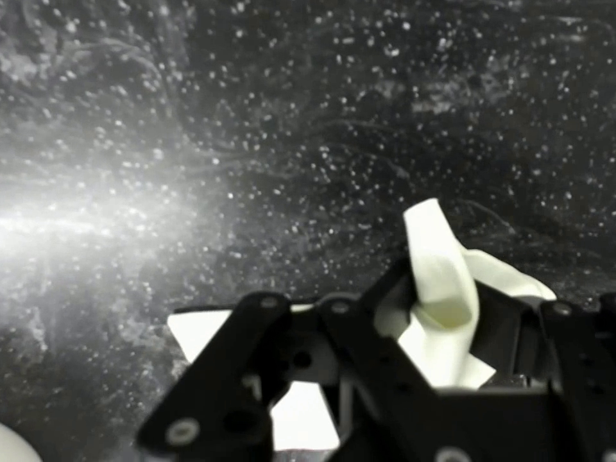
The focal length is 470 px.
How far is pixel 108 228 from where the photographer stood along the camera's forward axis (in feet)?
0.547

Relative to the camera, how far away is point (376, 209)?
15.1cm

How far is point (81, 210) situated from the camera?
16.5cm

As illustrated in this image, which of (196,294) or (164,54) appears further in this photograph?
(196,294)

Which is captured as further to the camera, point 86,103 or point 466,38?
point 86,103

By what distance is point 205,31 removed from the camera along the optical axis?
0.131 meters

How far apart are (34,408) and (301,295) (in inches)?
5.59

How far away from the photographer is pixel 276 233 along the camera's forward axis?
0.524 feet

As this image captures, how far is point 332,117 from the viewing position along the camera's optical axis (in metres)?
0.138

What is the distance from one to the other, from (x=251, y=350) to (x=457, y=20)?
3.87 inches

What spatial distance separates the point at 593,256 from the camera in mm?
149

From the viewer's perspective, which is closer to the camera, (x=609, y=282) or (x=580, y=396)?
(x=580, y=396)

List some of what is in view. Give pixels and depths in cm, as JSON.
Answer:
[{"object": "counter", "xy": [251, 128], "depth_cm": 14.3}, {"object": "towel", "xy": [440, 282], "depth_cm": 14.5}]

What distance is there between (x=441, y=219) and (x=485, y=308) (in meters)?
0.030

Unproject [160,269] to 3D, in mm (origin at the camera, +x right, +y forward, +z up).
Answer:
(-53, 173, -14)

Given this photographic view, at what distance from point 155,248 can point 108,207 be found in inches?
0.80

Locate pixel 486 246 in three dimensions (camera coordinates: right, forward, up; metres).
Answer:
(0.059, 0.152, -0.005)

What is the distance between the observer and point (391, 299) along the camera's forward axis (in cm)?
13.9
